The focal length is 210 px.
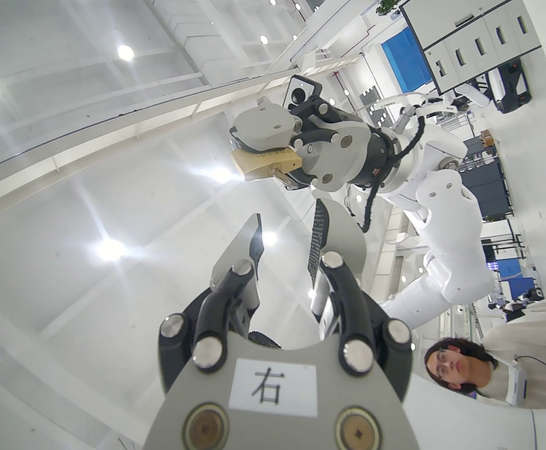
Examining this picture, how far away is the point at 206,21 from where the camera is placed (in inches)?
165.23

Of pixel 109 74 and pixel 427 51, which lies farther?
pixel 109 74

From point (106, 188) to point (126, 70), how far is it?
2.348m

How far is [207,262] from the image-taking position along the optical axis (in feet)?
14.878

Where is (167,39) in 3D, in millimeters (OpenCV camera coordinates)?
(-2344, -3726, 4114)

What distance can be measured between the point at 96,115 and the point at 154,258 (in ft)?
9.465

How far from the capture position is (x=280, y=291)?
506.5cm

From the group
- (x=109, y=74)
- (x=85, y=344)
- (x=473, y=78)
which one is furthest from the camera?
(x=109, y=74)

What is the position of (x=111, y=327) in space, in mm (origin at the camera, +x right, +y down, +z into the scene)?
(-2935, 2058, 3351)

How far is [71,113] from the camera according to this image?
3234 millimetres

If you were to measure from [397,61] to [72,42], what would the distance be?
538.2 cm

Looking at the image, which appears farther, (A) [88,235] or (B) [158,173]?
(B) [158,173]

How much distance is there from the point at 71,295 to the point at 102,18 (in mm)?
5242

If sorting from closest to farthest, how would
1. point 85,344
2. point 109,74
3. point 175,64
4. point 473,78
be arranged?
point 473,78
point 85,344
point 109,74
point 175,64

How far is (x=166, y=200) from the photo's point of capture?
13.710ft

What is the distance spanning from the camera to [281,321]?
5049mm

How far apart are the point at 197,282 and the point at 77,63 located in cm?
479.9

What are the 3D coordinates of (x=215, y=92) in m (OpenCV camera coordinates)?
(-1.202, -2.419, 4.014)

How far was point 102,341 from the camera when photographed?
319.7cm

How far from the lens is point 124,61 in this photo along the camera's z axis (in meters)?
3.680

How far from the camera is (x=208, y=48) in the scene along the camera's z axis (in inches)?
166.13

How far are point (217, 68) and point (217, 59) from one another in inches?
8.73
